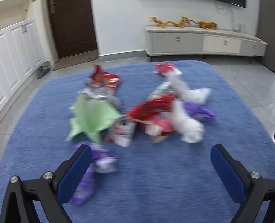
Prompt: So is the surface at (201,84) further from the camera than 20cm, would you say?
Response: yes

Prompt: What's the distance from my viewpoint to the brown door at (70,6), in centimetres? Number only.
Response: 162.4

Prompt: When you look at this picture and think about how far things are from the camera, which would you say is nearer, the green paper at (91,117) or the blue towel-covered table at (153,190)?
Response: blue towel-covered table

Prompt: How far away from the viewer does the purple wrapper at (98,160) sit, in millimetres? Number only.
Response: 173

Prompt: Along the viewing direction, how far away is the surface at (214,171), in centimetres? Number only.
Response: 16.7

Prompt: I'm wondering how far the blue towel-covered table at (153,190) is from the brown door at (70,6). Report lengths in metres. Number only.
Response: 2.555

